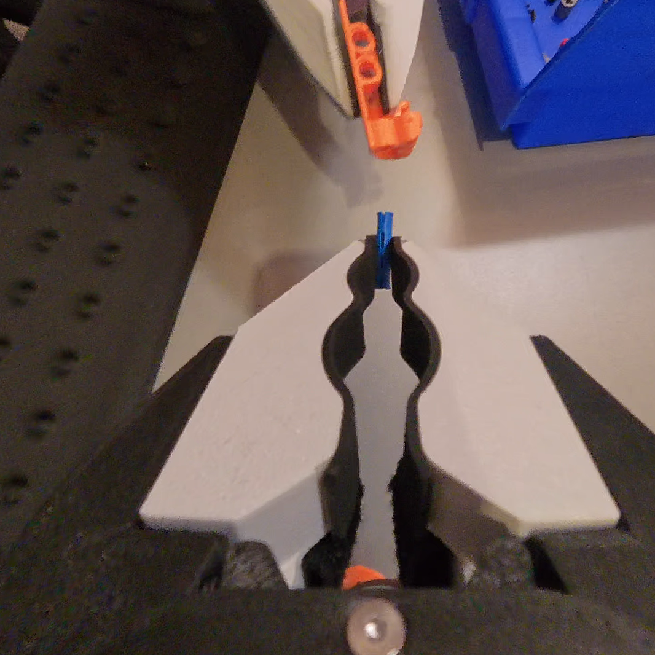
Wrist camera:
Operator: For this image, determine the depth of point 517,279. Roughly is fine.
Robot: Close to 21 cm.
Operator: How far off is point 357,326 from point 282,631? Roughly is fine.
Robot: It comes to 6 cm.
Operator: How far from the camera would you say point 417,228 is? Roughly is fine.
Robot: About 22 cm from the camera.
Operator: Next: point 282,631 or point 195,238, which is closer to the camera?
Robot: Point 282,631, by the look of it.
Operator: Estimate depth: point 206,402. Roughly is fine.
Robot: Roughly 8 cm from the viewpoint.
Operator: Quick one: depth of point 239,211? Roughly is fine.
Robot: 23 cm from the camera.
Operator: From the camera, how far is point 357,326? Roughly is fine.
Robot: Depth: 10 cm.
